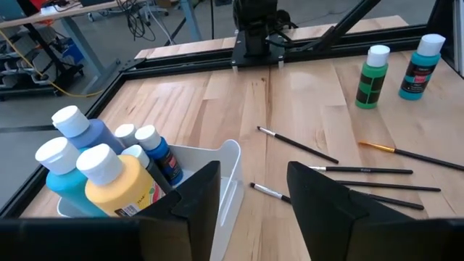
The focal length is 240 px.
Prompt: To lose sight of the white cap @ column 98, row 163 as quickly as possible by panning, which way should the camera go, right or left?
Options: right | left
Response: right

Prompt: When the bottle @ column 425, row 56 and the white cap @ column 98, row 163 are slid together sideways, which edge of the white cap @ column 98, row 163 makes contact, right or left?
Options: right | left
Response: right

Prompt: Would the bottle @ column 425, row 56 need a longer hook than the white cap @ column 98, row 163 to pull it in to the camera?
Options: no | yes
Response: yes

